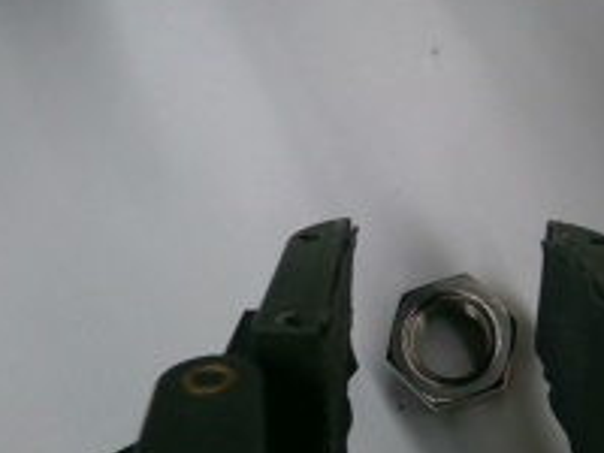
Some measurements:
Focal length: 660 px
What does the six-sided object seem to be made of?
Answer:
It seems to be made of shiny, silvery metal.
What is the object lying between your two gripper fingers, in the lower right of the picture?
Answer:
It is a hex nut.
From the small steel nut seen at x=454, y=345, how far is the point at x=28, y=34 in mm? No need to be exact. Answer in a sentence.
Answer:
My estimate is 127 mm.
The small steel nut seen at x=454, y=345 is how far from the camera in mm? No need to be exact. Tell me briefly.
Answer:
About 116 mm from the camera.
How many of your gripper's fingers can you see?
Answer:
Two fingers
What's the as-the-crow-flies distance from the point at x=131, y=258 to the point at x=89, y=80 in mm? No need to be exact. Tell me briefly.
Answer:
About 47 mm, straight-line.
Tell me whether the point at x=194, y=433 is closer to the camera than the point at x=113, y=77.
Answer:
yes
